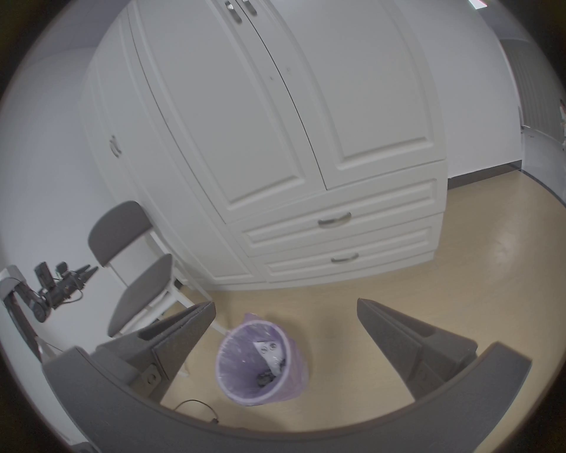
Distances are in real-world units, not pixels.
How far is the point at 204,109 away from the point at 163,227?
2.083 ft

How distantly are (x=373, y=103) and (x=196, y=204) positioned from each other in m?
0.67

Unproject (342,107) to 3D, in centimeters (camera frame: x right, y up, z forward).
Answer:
(14.6, 29.3, 30.1)

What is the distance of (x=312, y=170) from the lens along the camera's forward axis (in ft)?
1.35

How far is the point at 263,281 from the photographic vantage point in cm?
76.1

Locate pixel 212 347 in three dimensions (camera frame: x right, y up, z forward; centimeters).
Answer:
(-35.8, -60.8, 60.2)

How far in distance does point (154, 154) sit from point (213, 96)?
34.8cm

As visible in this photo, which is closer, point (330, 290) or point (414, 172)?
point (414, 172)

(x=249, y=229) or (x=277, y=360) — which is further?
(x=249, y=229)

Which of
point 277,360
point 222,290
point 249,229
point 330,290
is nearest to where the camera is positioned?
point 277,360

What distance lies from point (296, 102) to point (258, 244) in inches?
19.57

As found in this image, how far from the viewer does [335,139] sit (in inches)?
13.88

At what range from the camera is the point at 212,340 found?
64.2 cm

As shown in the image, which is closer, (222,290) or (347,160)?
(347,160)

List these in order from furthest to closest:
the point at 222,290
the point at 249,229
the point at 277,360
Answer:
the point at 222,290 → the point at 249,229 → the point at 277,360

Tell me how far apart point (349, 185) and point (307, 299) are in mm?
526

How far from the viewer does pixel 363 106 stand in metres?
0.29

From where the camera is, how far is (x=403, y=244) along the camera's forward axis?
480 mm

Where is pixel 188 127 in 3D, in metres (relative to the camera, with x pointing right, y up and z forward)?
(-0.303, 0.315, 0.385)

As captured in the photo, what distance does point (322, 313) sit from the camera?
575 millimetres

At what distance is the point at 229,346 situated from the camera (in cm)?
37.5

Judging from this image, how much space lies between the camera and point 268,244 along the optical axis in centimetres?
59.9

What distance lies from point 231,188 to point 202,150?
0.16 m
